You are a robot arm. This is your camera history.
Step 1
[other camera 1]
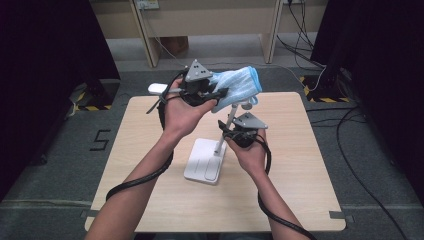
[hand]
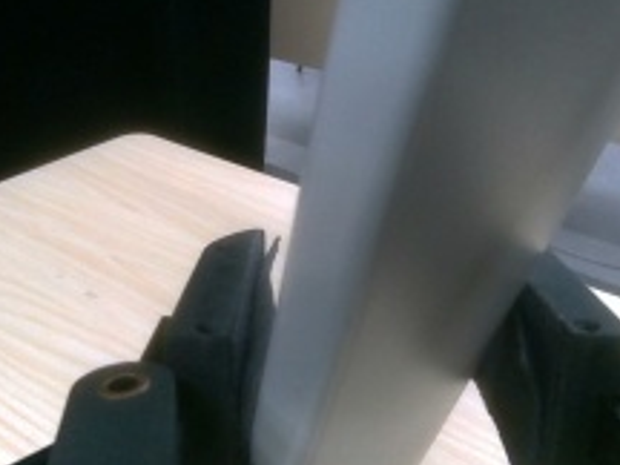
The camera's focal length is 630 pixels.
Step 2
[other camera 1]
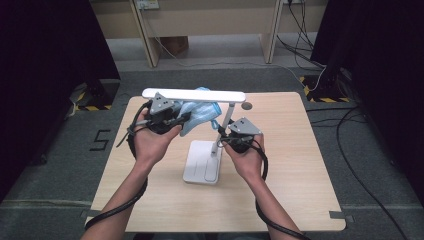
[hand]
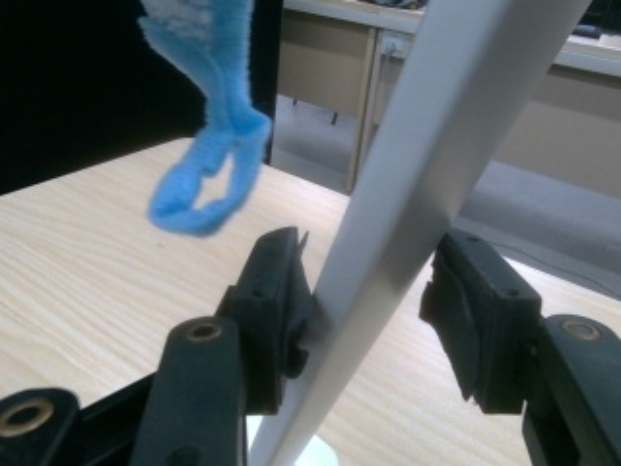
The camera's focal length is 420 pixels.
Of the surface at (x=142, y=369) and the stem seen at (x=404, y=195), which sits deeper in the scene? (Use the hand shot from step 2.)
the surface at (x=142, y=369)
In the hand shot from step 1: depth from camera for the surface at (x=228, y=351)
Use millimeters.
74 millimeters
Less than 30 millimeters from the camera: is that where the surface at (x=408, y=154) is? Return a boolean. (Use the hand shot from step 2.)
false
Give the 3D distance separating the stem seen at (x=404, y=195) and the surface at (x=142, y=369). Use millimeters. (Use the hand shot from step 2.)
272 millimeters
